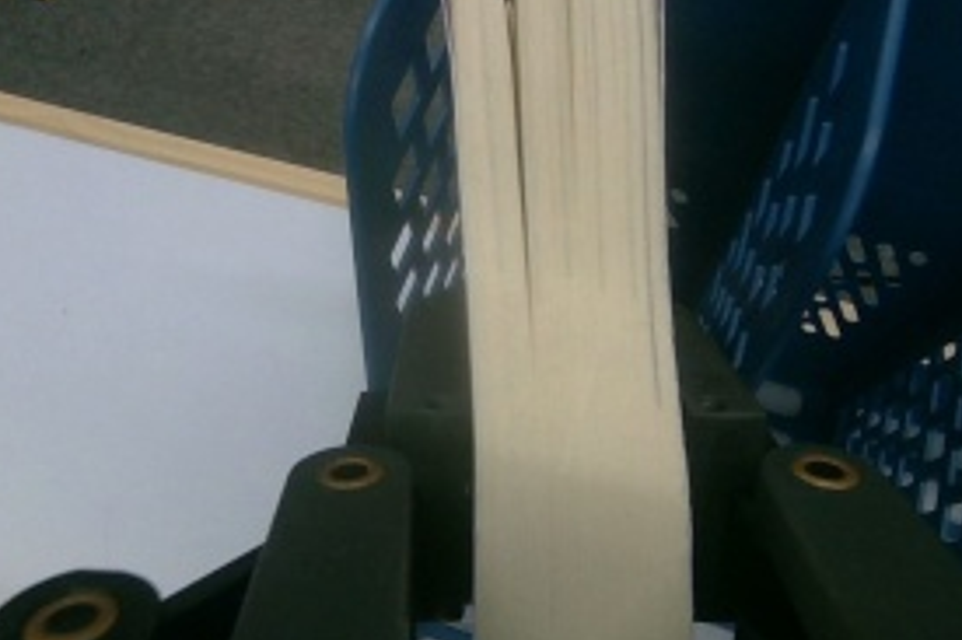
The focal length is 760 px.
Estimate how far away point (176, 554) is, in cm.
36.4
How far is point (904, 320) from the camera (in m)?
0.292
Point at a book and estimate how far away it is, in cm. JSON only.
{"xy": [582, 578], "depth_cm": 7.2}
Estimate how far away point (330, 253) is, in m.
0.417
